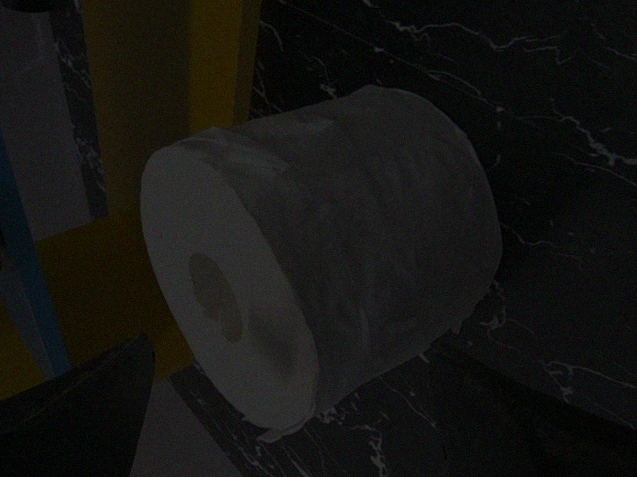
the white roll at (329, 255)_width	9.7 cm
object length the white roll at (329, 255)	14.1 cm
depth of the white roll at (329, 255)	14.7 cm
